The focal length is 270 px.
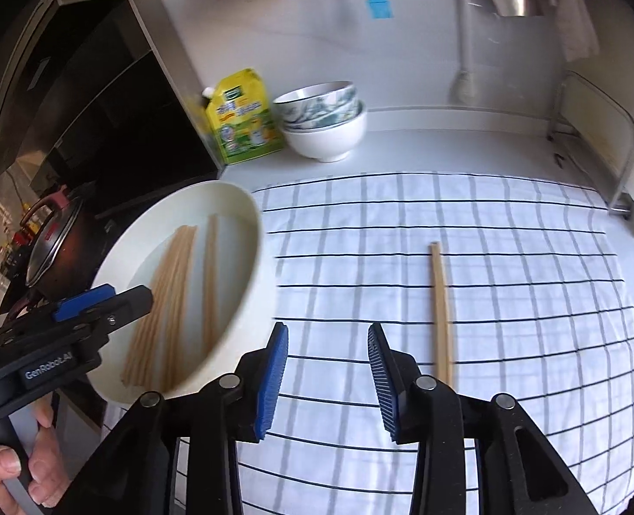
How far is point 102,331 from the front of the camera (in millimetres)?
104

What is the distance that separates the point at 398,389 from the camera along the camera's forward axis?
7.1 cm

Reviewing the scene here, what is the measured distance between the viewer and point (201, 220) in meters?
0.361

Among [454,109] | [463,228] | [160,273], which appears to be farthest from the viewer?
[454,109]

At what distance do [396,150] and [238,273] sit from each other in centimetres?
30.7

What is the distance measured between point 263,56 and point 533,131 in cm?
51.0

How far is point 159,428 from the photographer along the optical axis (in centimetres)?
5.4

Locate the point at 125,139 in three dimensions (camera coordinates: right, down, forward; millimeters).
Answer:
(-398, -249, 411)

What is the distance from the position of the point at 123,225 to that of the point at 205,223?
1.169ft

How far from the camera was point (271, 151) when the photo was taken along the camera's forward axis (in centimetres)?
48.0

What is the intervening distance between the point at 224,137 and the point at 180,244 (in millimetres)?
247

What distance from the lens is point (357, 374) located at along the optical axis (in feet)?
0.702

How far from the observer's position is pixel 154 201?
1.739 feet

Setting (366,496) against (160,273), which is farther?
(160,273)

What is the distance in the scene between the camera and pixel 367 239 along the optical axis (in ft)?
0.979

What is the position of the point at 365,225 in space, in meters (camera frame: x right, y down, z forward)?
(0.057, -0.037, 0.310)

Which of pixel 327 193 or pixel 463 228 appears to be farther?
pixel 327 193

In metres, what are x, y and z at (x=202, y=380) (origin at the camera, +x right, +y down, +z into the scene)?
(-0.087, 0.091, 0.174)

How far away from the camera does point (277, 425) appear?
20.3cm

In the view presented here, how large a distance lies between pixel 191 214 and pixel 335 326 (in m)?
0.262

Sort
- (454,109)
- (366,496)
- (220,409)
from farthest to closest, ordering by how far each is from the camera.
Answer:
(454,109)
(366,496)
(220,409)

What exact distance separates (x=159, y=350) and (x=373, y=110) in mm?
487

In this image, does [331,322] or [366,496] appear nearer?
[366,496]
